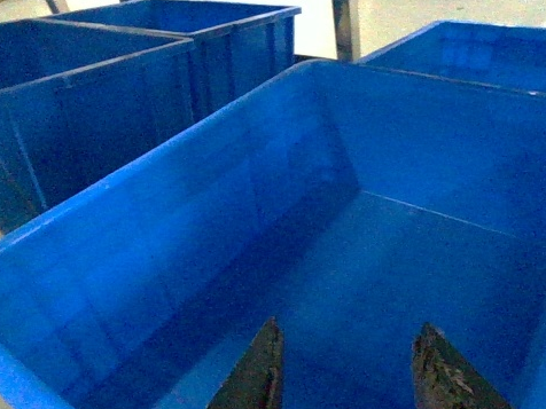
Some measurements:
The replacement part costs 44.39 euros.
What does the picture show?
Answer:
Two dark gripper fingertips are over an empty-looking blue bin, with more blue bins behind it.
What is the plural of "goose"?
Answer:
Geese
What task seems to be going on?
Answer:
It may be a bin picking or placing task, but no item is in view to confirm it.
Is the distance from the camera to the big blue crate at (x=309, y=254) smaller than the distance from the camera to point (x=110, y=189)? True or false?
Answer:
false
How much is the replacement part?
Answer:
The replacement part costs 44.39 euros.
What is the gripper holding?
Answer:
Nothing that can be seen
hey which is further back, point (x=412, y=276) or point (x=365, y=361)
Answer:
point (x=412, y=276)
